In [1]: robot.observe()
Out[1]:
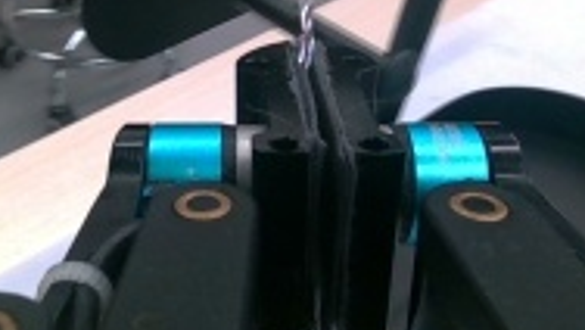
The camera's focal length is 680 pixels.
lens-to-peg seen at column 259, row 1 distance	0.13 meters
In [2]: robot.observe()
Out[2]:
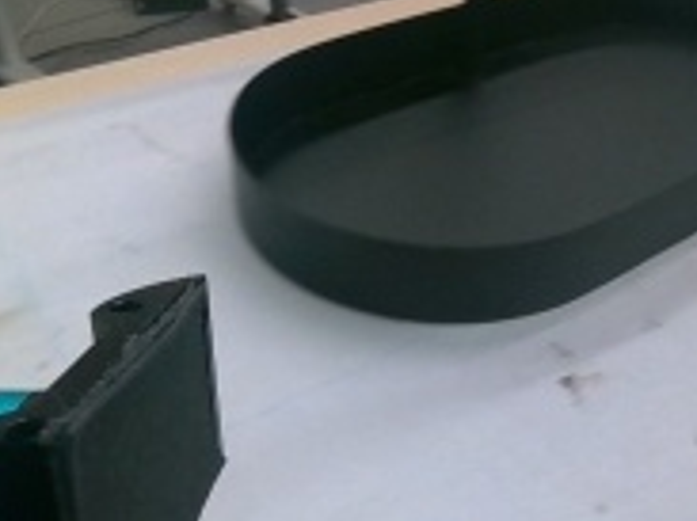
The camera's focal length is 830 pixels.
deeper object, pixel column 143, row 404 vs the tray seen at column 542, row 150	the tray seen at column 542, row 150
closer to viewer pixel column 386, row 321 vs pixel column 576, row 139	pixel column 386, row 321
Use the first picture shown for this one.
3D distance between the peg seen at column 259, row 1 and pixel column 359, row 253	0.06 meters
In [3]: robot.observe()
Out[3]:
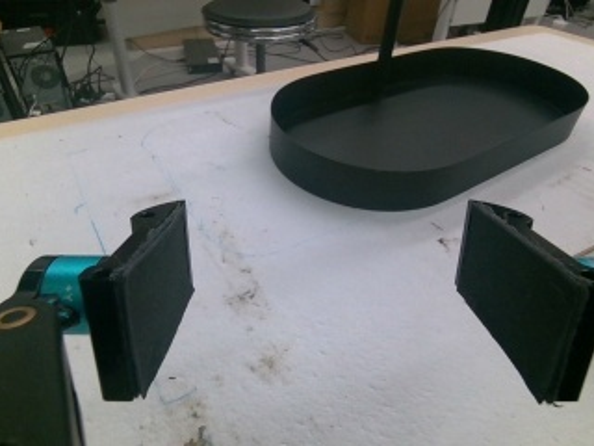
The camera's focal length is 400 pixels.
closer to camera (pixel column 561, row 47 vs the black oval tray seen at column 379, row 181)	the black oval tray seen at column 379, row 181
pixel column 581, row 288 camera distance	0.07 meters
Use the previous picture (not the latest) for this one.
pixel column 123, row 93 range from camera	0.38 meters
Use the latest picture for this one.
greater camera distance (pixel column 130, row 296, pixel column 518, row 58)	pixel column 518, row 58
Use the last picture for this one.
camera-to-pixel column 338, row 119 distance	0.35 meters
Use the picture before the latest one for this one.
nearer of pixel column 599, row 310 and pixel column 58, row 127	pixel column 599, row 310
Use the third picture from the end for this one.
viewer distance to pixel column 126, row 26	0.12 meters
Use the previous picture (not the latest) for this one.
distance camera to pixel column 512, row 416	0.23 meters
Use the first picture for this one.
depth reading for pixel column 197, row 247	0.07 meters
